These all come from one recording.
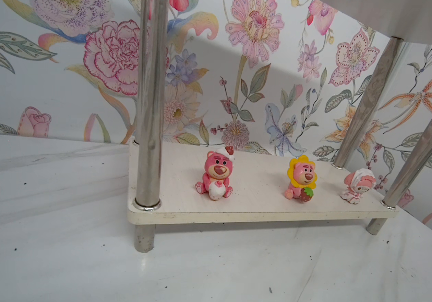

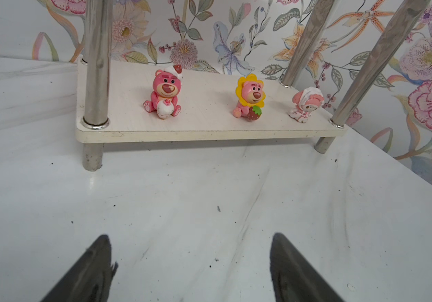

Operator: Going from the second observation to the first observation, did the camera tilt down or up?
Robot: Up.
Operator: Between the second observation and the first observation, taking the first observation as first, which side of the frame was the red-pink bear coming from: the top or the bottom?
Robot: The bottom.
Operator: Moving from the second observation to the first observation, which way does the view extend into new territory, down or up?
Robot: Up.
